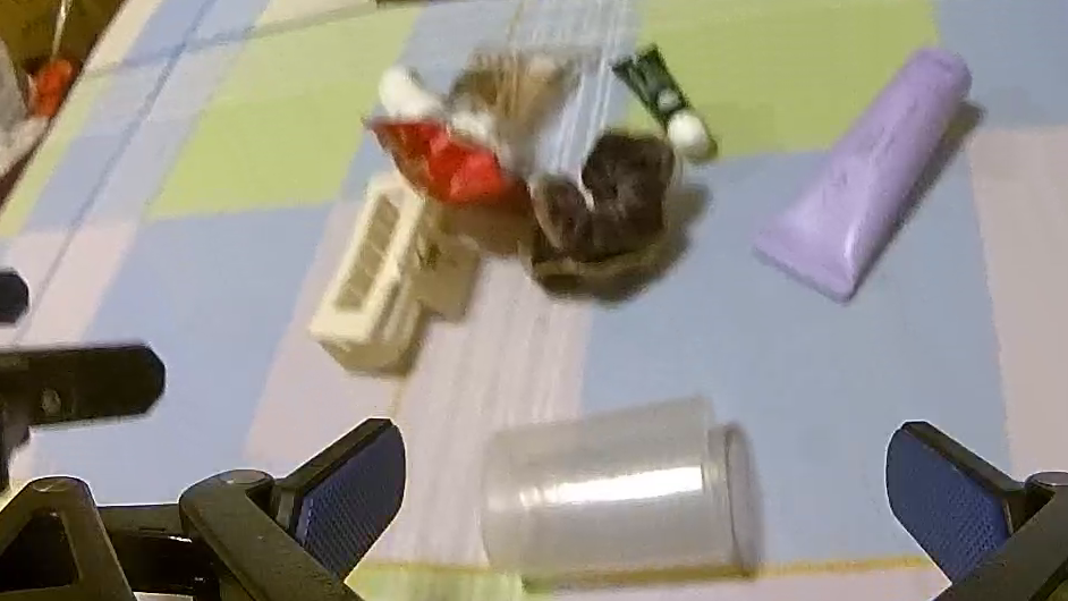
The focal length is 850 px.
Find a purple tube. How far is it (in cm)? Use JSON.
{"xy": [828, 239], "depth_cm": 30.2}
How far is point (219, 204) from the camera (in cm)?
42.2
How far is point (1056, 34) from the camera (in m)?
0.353
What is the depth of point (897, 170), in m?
0.304
